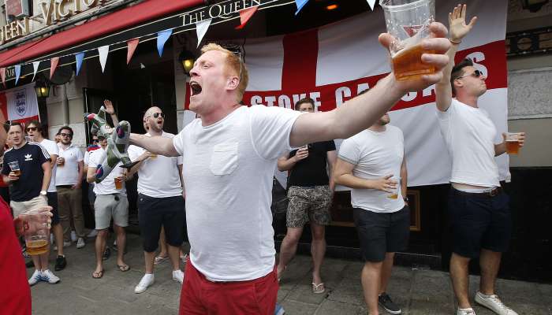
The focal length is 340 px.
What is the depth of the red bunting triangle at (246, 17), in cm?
340.0
